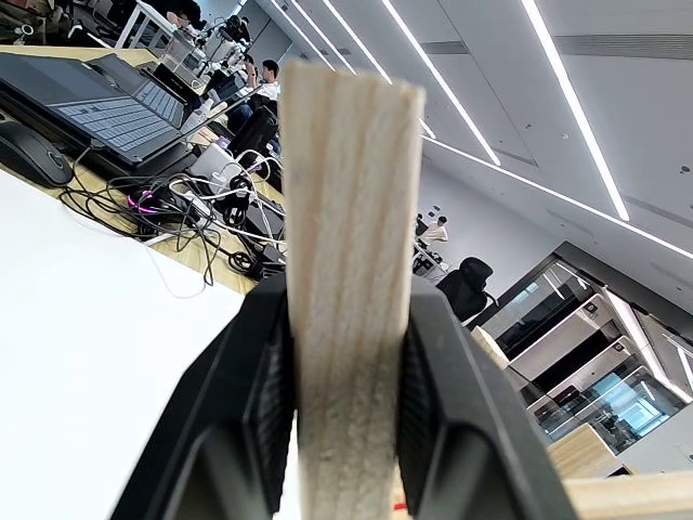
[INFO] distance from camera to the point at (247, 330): 6.6 centimetres
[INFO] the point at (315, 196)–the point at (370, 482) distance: 6.9 centimetres
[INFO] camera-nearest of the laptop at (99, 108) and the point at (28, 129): The point at (28, 129)
